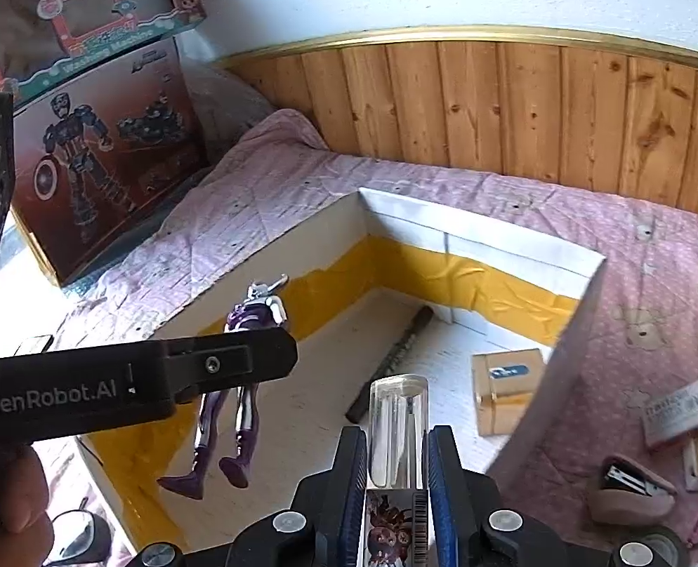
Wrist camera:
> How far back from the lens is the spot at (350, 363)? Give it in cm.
Somewhere near 37.9cm.
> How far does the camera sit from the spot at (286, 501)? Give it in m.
The camera is 0.284m from the spot at (286, 501).
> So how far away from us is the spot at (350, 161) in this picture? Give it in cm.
About 76.0cm from the camera.
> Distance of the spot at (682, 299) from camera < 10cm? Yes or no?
No
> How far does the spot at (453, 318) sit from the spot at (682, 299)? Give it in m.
0.249m or so.
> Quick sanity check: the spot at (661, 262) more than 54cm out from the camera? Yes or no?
No
